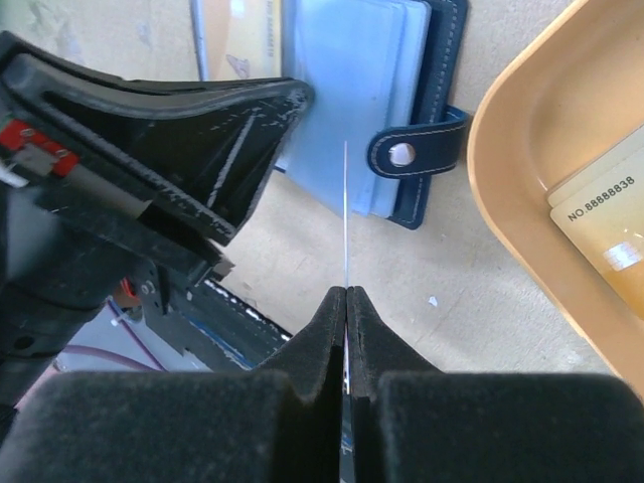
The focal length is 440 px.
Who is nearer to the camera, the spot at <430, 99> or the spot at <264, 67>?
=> The spot at <430, 99>.
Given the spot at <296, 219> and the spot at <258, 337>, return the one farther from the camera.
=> The spot at <258, 337>.
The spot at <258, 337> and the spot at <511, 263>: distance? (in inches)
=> 8.9 in.
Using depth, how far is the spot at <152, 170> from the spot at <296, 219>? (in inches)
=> 4.4 in.
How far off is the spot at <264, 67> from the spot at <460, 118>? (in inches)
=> 4.2 in.
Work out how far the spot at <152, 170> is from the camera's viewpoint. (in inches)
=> 6.9 in.
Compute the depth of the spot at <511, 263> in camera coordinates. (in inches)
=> 7.5 in.
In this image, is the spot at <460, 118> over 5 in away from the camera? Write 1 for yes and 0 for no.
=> 1
